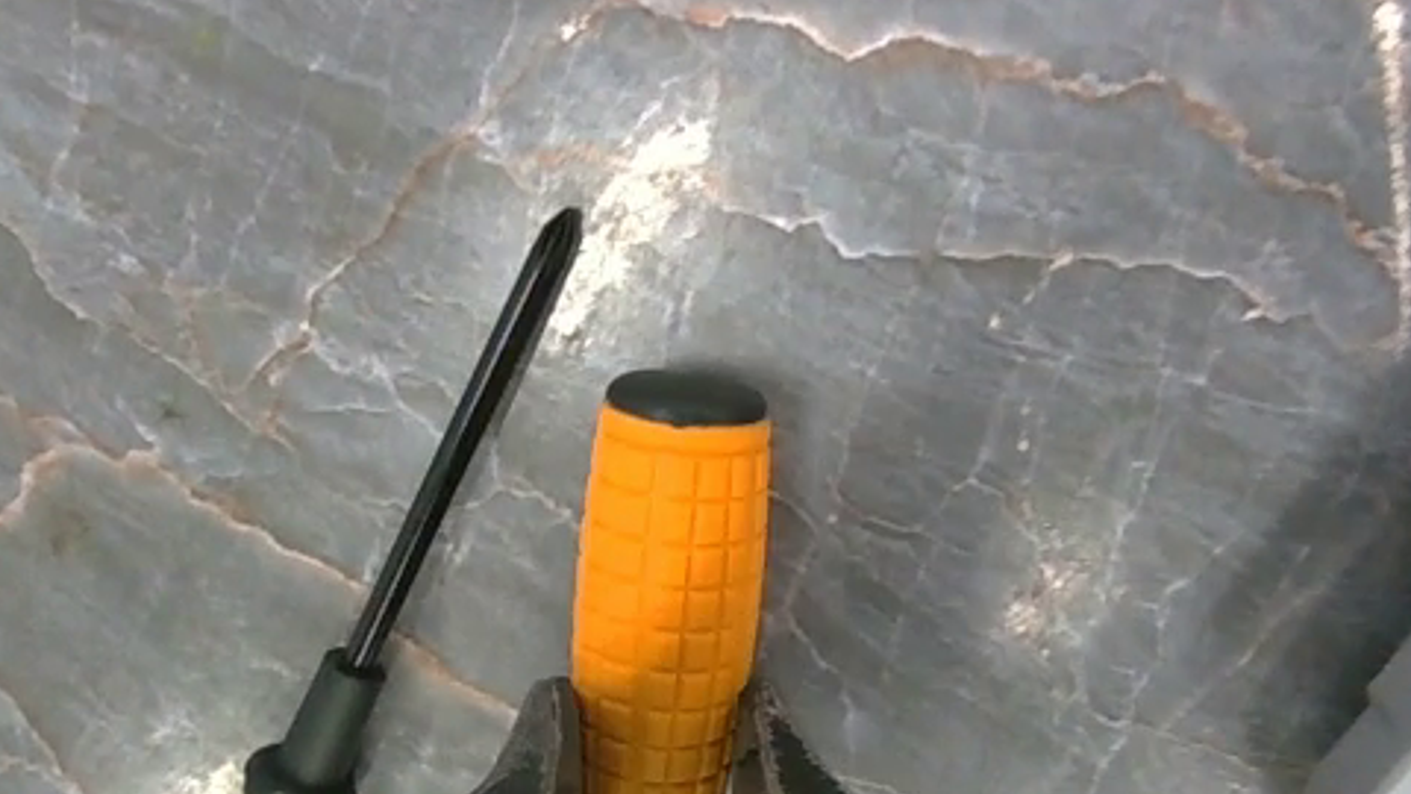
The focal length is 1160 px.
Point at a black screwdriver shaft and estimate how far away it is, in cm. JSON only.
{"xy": [545, 272], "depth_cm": 14.2}
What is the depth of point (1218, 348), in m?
0.133
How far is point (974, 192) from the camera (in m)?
0.133
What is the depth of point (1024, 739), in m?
0.149
